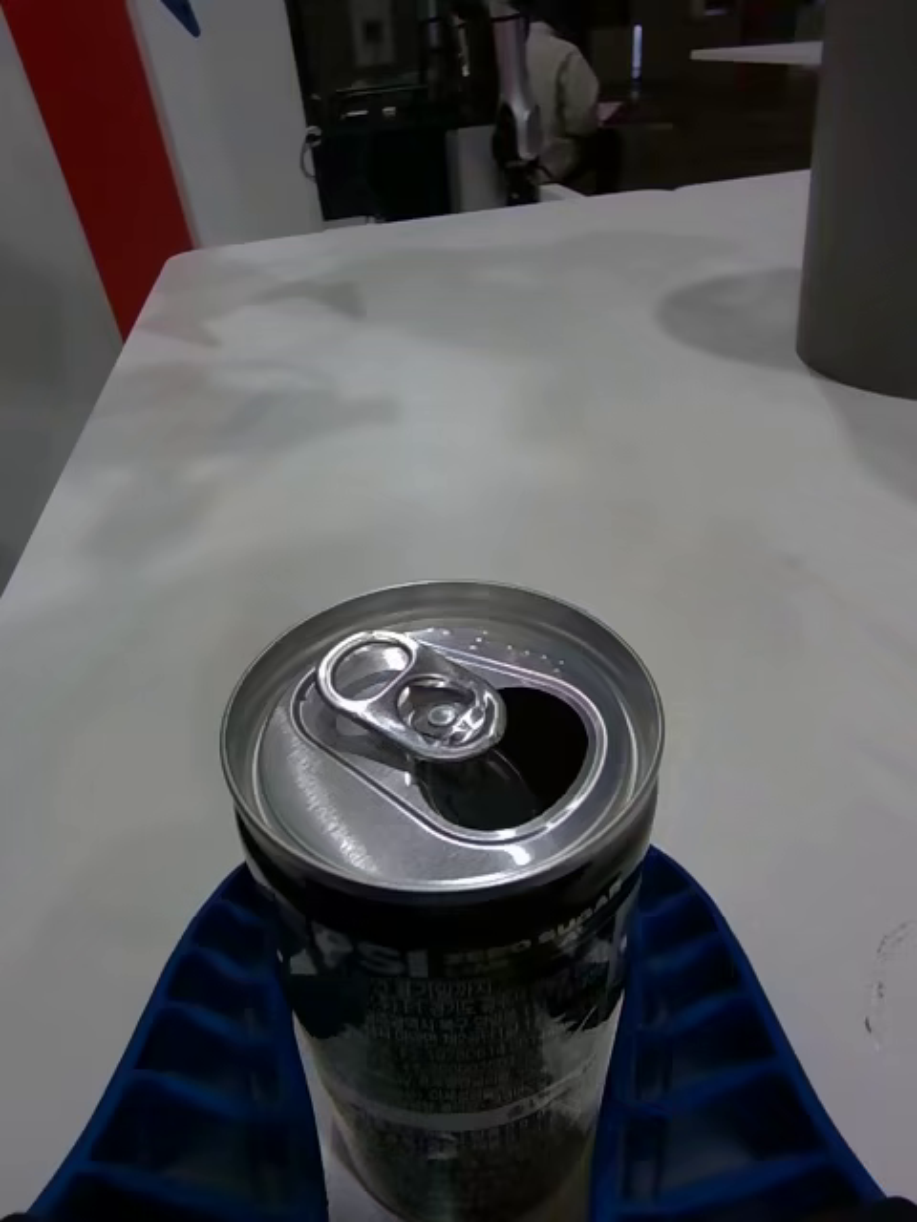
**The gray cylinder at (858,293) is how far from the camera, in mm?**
The z-distance from the camera to the gray cylinder at (858,293) is 383 mm.

